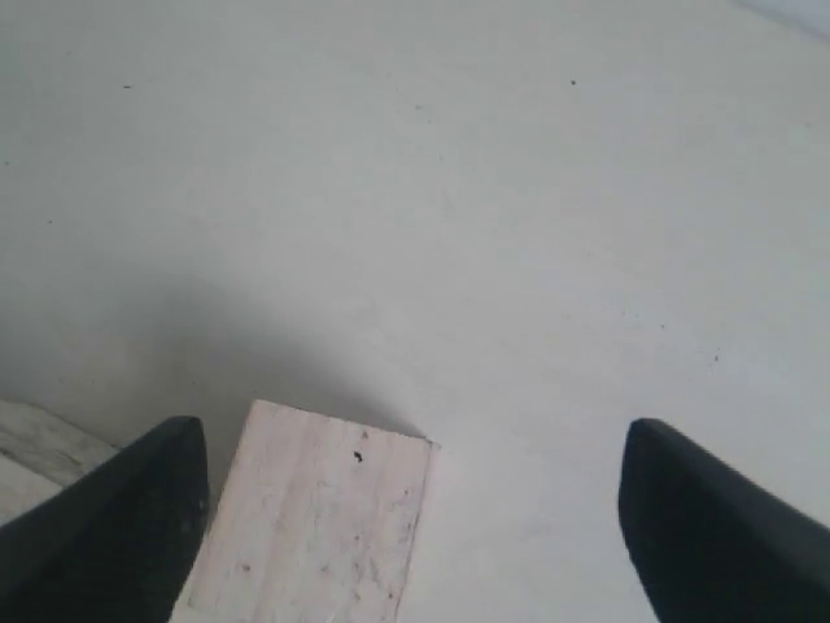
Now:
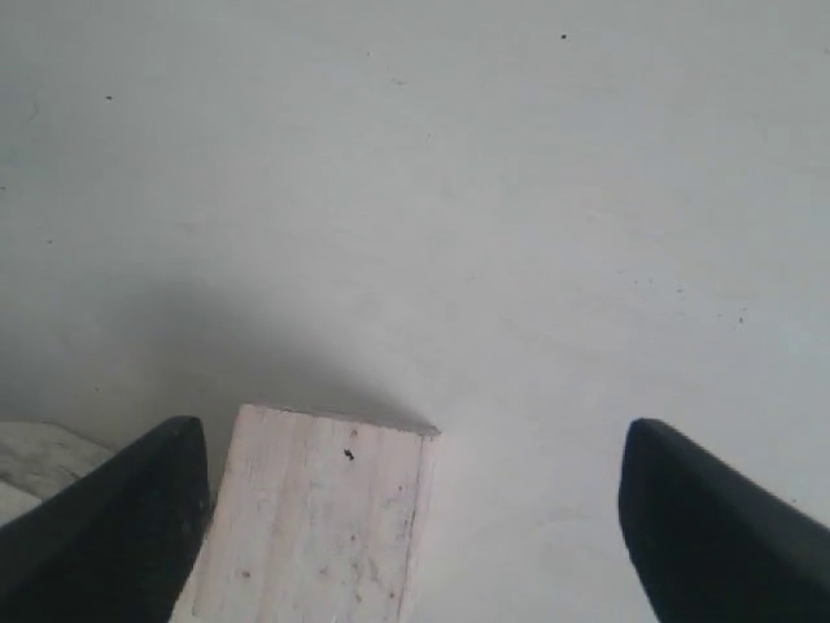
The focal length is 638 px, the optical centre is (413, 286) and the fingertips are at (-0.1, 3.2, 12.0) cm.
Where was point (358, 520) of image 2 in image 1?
[362, 521]
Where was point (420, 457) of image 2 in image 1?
[428, 463]
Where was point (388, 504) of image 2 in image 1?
[393, 507]
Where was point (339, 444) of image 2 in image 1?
[349, 445]
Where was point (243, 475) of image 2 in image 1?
[250, 470]
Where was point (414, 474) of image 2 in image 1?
[420, 479]
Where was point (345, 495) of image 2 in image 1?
[352, 495]
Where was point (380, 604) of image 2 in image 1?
[379, 604]
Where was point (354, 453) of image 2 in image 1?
[363, 455]
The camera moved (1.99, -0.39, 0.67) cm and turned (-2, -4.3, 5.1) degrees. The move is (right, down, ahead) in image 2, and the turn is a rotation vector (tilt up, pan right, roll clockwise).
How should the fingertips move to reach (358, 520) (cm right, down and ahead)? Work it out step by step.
In image 1: (362, 521)
Lens distortion: small
Without the rotation = (362, 521) rotated by (2, 4.3, -5.1) degrees = (430, 497)
Parallax in x = 430 - 358 = 72 px
Pixels from centre = 430 - 413 = 17 px
Depth = (focal length · move right - pixels from centre · move ahead) / parallax = (638 · 1.99 - 17 · 0.67) / 72 = (1269.62 - 11.39) / 72 = 1258.23 / 72 = 17.5 cm
Right of the camera = (x - centre x) · depth / focal length = (358 - 413) · 17.5 / 638 = -1.5 cm
Down from the camera = (y - centre y) · depth / focal length = (520 - 286) · 17.5 / 638 = 6.4 cm
From the fingertips = (right, down, depth) - fingertips = (-1.5, 6.4, 17.5) - (-0.1, 3.2, 12.0) = (-1.4, 3.2, 5.5) cm
Between the fingers? no
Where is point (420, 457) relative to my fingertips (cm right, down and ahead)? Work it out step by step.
In image 1: (428, 463)
Lens distortion: small
Without the rotation = (428, 463) rotated by (2, 4.3, -5.1) degrees = (490, 436)
Parallax in x = 490 - 420 = 70 px
Pixels from centre = 490 - 413 = 77 px
Depth = (focal length · move right - pixels from centre · move ahead) / parallax = (638 · 1.99 - 77 · 0.67) / 70 = (1269.62 - 51.59) / 70 = 1218.03 / 70 = 17.4 cm
Right of the camera = (x - centre x) · depth / focal length = (420 - 413) · 17.4 / 638 = 0.2 cm
Down from the camera = (y - centre y) · depth / focal length = (457 - 286) · 17.4 / 638 = 4.7 cm
From the fingertips = (right, down, depth) - fingertips = (0.2, 4.7, 17.4) - (-0.1, 3.2, 12.0) = (0.3, 1.5, 5.4) cm
Between the fingers? no
